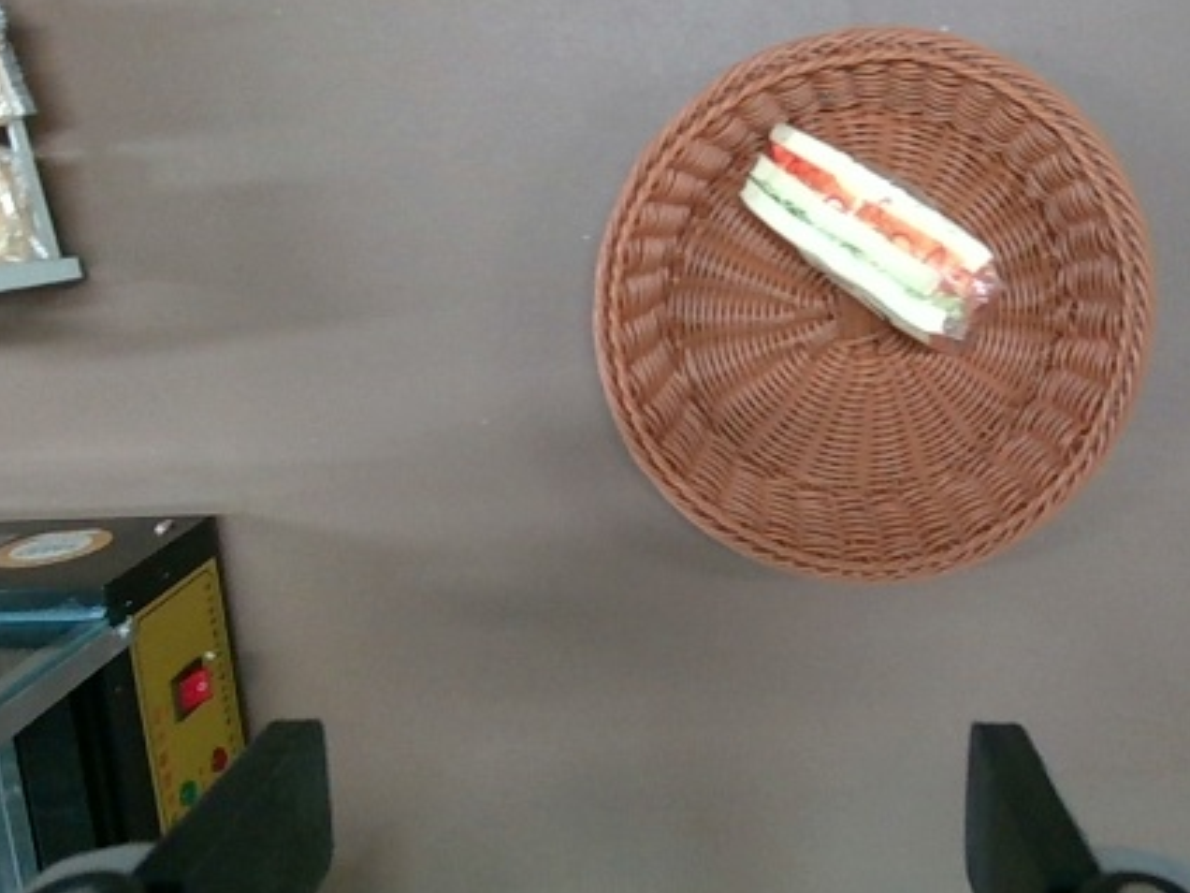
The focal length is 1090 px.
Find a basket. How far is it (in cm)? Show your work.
Pixel: (837, 447)
Edge pixels: (596, 304), (1152, 304)
Size in pixels = 1152 - 596 = 556 px
Actual size ~ 29.1 cm
Distance from the camera = focal length * actual size / size in pixels = 1090 * 29.1 / 556 = 57.0 cm
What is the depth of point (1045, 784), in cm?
12.8
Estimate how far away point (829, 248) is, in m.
0.534
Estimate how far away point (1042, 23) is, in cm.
59.2
